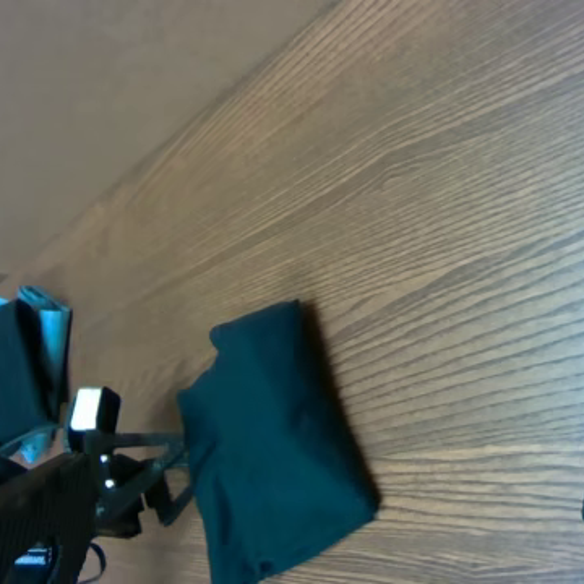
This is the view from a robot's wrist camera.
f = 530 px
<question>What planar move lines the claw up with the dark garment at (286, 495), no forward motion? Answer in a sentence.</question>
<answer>4.3 centimeters left and 23.6 centimeters down should do it.</answer>
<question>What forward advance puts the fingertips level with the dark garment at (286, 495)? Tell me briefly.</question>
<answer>About 22.6 centimeters along the axis.</answer>
